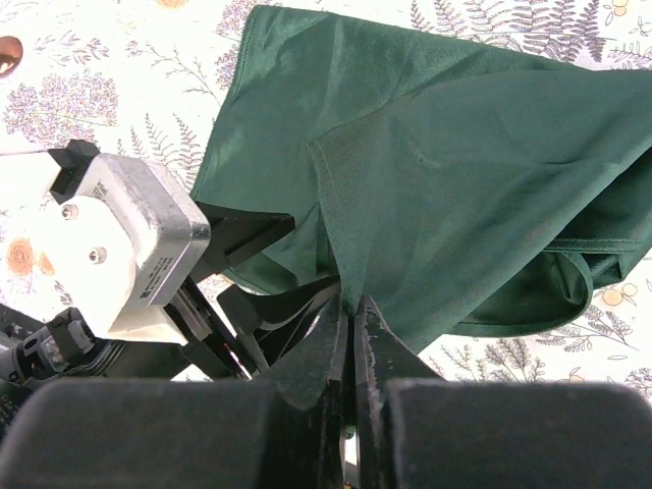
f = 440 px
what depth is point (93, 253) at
about 14.4 cm

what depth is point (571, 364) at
about 27.6 cm

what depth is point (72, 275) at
about 14.8 cm

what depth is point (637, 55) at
about 26.4 cm

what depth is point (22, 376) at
about 20.1 cm

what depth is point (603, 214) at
about 23.4 cm

